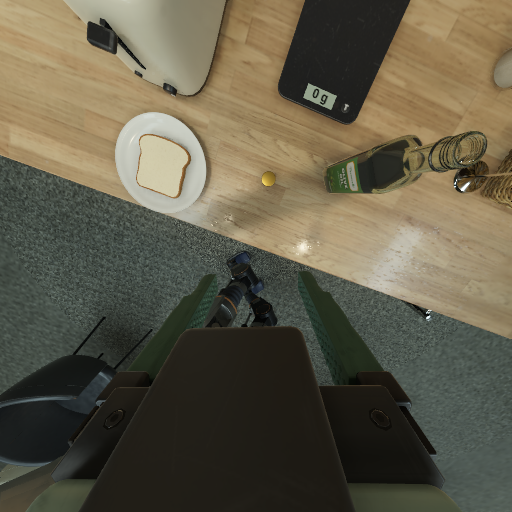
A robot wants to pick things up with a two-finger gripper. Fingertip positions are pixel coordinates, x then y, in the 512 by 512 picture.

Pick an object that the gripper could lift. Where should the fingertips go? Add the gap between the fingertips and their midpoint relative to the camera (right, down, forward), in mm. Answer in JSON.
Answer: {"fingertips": [[258, 174], [278, 185]], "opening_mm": 52, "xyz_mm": [28, -173, 429]}

